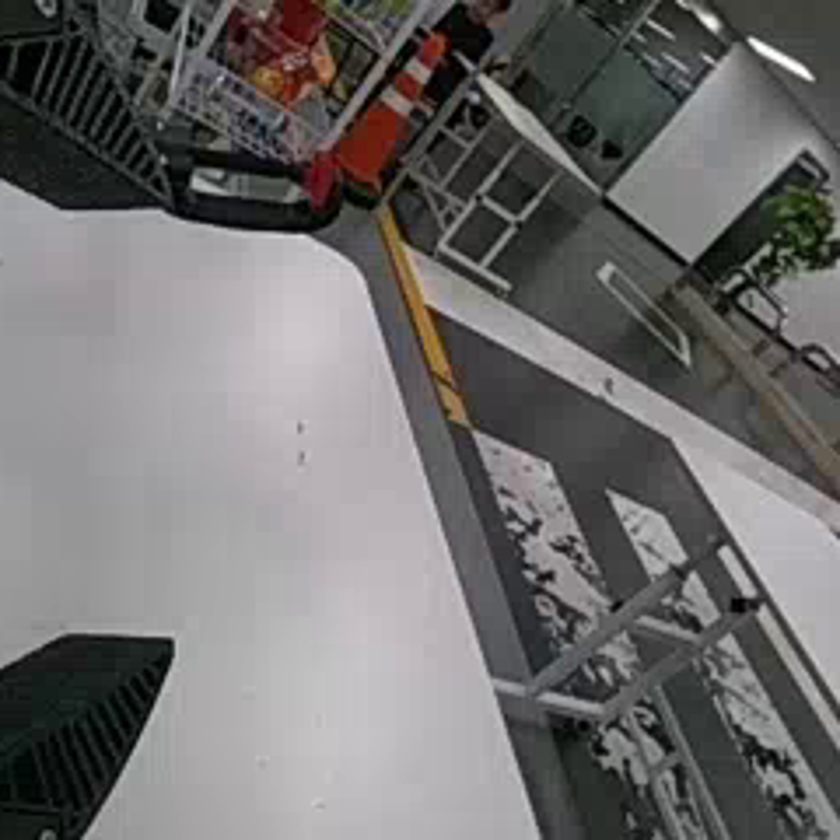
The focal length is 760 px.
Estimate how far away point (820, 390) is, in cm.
698.7
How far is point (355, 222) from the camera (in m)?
3.402
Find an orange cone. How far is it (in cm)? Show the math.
Location: (369, 145)
Endpoints: (353, 178), (410, 61)
Size in the image = √((410 − 353)² + (178 − 61)²) = 130 px
Actual size ≈ 55.0 cm
Distance = focal length × actual size ÷ size in the image = 760 × 55.0 ÷ 130 = 321.5 cm
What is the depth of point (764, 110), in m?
6.721
